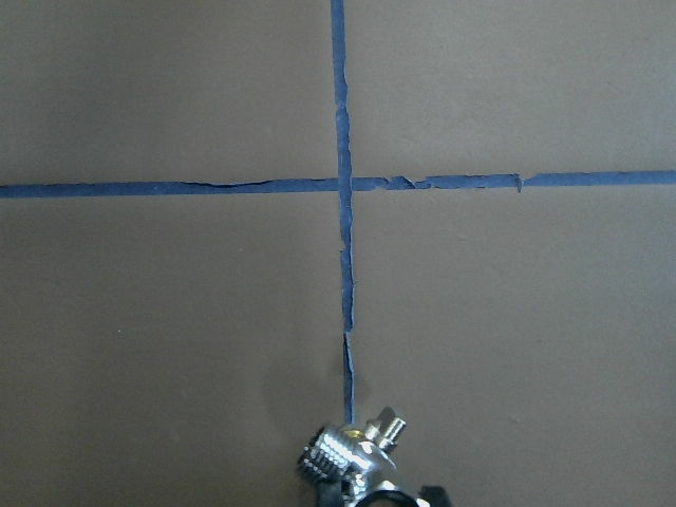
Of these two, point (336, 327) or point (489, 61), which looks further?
point (489, 61)

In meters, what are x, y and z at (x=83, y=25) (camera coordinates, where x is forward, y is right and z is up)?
(0.374, -0.196, 0.174)

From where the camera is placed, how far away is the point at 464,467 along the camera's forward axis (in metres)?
0.320

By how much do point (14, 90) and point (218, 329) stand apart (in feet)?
0.783

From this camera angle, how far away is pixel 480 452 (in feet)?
1.057

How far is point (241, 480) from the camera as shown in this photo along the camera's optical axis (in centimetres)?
31.8

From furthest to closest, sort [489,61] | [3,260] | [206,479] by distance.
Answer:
[489,61]
[3,260]
[206,479]

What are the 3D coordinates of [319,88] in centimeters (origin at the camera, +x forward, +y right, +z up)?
(36.7, -1.5, 12.3)

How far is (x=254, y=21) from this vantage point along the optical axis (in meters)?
0.376

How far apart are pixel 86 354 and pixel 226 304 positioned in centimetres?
10.0

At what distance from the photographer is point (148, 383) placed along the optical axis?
12.91 inches

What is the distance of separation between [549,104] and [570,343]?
177mm

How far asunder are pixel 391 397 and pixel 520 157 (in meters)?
0.196

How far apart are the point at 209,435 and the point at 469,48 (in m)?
0.338

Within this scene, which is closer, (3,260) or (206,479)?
(206,479)

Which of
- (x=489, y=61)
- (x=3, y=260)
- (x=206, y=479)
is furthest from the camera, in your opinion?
(x=489, y=61)

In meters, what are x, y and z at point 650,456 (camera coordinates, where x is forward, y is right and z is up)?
(0.323, 0.207, -0.136)

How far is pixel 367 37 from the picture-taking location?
37.5 centimetres

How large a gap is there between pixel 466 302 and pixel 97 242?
0.860 ft

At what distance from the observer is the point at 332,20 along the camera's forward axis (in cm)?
37.7

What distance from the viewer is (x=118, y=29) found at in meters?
0.374

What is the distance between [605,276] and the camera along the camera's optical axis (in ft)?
1.128
